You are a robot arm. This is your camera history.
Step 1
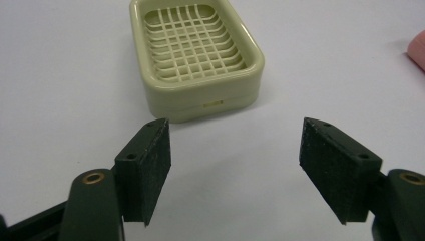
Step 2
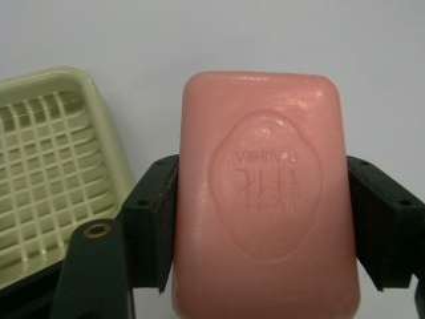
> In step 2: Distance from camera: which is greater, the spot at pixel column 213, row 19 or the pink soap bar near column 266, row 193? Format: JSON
{"estimate": "spot at pixel column 213, row 19"}
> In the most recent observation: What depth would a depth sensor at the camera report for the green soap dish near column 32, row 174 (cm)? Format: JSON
{"estimate_cm": 16.8}
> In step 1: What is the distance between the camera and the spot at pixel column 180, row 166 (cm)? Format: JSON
{"estimate_cm": 13.9}
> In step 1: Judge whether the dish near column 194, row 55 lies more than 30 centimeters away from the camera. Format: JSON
{"estimate": false}
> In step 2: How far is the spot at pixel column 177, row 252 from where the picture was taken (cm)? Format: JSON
{"estimate_cm": 7.4}
